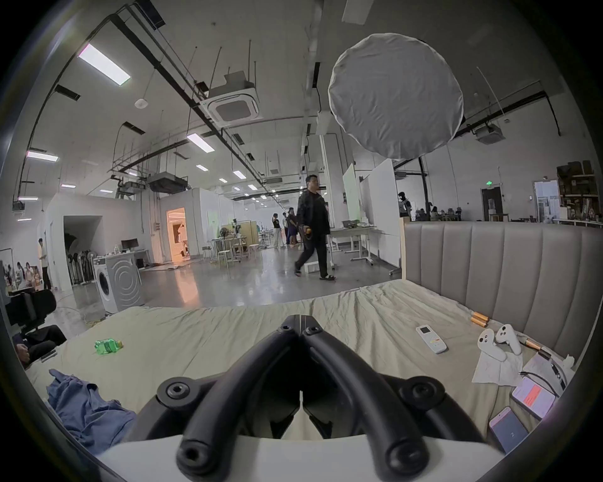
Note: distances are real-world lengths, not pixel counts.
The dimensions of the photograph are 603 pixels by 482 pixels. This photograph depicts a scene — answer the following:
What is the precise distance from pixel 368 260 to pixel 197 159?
25.158 feet

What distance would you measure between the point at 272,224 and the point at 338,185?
323.2 cm

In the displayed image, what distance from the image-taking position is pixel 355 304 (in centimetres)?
79.5

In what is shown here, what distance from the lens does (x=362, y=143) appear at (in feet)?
3.474

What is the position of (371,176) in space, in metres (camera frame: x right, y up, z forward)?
(1.399, 1.286, 3.248)

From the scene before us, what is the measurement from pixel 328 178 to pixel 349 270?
12.816 ft

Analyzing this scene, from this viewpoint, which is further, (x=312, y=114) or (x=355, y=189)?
(x=312, y=114)

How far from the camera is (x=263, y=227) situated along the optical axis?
24.862ft

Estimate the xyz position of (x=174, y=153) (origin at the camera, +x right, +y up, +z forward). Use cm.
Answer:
(-521.1, 360.5, 551.9)

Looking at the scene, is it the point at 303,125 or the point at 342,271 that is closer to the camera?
the point at 342,271

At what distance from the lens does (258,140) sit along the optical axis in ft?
22.110

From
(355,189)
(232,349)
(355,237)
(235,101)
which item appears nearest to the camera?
(232,349)

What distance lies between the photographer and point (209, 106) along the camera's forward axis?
232.6 centimetres

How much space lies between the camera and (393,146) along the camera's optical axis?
0.965 m

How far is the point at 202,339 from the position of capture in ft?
1.941

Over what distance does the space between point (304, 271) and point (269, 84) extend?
5209 mm

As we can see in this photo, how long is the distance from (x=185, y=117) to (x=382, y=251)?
21.997 ft

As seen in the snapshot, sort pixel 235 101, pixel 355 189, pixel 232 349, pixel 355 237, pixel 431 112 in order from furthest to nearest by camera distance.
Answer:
pixel 355 237 > pixel 355 189 > pixel 235 101 > pixel 431 112 > pixel 232 349

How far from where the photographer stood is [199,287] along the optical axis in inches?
122.78

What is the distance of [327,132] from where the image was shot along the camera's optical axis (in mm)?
5773

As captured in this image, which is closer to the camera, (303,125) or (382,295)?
(382,295)

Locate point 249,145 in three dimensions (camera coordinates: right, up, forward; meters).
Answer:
(-2.322, 4.239, 6.989)

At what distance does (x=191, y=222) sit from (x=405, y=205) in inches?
305.09
